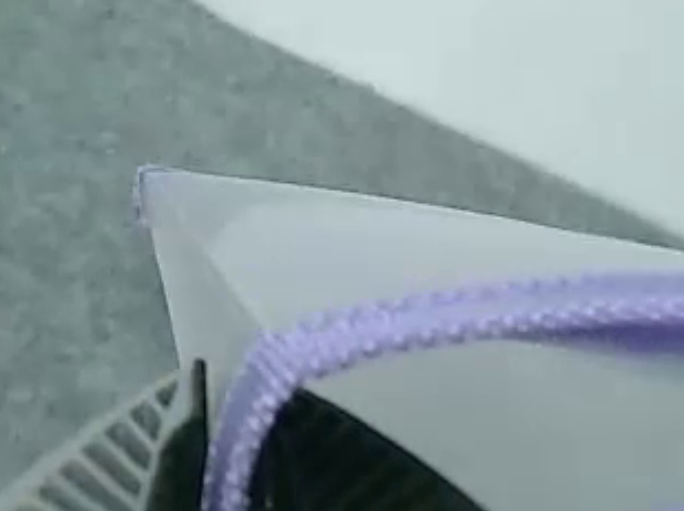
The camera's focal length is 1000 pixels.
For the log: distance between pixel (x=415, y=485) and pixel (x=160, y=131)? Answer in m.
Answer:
Around 0.350 meters, point to point.
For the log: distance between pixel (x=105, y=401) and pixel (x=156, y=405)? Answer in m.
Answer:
Around 0.221 meters, point to point.
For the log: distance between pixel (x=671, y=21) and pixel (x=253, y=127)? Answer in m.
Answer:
Around 0.213 meters, point to point.
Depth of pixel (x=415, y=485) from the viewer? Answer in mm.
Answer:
Maybe 106 millimeters.
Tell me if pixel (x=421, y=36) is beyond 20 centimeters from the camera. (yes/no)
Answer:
Yes.
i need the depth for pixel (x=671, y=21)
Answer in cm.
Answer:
Around 49.7 centimeters.
